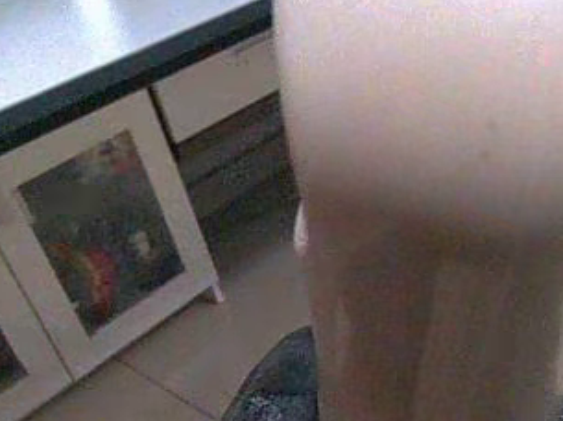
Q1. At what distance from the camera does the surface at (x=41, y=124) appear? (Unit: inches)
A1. 21.5 in

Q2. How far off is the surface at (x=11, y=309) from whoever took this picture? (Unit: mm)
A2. 1212 mm

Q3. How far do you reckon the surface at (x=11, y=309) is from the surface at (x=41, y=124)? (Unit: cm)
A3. 74.7 cm

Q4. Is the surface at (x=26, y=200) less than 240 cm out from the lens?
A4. yes

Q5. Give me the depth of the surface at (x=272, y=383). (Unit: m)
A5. 0.072 m

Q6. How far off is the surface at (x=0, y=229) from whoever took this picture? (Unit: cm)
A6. 118.1 cm

